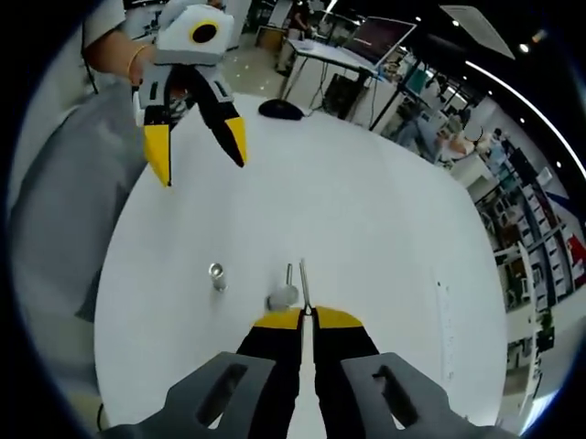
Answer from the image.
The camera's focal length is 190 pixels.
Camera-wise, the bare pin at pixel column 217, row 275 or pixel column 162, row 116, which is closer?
pixel column 162, row 116

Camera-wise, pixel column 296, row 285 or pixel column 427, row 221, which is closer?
pixel column 296, row 285

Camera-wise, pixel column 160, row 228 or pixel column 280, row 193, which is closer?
pixel column 160, row 228

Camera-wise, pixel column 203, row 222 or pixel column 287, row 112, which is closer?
pixel column 203, row 222

